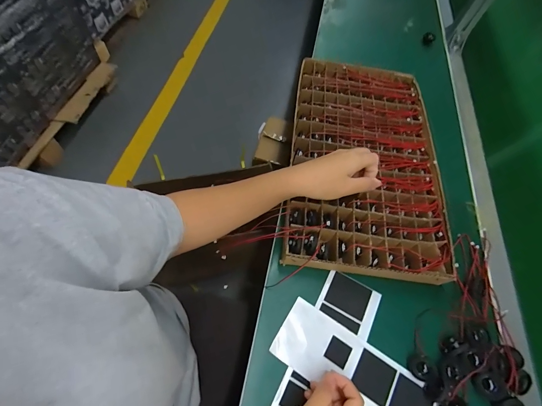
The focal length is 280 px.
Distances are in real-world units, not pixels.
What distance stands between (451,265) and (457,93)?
1.591ft

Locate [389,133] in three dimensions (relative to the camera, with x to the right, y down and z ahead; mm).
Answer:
(222, -130, 522)

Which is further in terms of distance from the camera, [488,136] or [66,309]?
[488,136]

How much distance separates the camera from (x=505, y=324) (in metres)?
0.41

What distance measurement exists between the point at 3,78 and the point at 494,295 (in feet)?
4.94

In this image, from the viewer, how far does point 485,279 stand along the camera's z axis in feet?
1.42

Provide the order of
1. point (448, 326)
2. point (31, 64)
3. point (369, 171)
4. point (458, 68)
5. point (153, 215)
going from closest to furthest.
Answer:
point (153, 215)
point (369, 171)
point (448, 326)
point (458, 68)
point (31, 64)

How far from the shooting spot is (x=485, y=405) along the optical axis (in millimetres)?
363

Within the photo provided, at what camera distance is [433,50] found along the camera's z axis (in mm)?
743

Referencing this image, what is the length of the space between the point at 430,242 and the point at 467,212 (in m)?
0.15

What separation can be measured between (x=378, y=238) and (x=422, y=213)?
0.309 ft

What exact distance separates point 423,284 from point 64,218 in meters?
0.46

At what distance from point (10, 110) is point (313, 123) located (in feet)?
3.89

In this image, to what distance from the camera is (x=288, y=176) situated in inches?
13.24

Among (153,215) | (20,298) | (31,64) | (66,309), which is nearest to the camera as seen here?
(20,298)

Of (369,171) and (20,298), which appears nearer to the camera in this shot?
(20,298)

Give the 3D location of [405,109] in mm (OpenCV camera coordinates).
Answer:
(267, -186, 555)

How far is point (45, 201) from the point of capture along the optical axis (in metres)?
0.19

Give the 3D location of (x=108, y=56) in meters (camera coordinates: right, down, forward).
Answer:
(-0.972, -0.876, 1.669)

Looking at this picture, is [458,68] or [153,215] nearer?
[153,215]

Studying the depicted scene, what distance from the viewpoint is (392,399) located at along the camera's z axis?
35.4cm

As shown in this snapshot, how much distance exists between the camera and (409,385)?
36.3cm

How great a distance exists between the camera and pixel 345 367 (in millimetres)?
362
